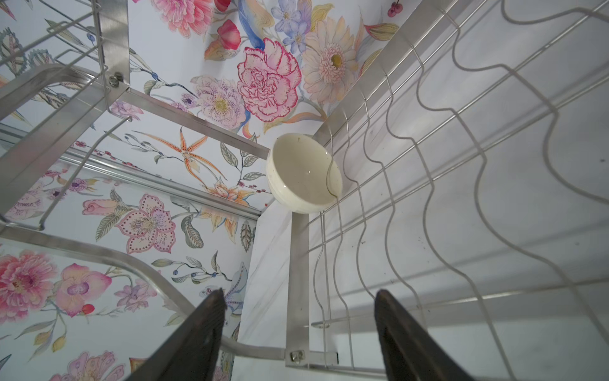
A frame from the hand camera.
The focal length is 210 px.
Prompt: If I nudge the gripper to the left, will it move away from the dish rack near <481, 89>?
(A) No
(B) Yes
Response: B

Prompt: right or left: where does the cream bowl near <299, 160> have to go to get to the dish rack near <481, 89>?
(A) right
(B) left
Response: A

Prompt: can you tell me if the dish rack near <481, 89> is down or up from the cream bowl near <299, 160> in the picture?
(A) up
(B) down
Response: A

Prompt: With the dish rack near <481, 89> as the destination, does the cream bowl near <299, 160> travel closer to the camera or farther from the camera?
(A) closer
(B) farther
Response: A

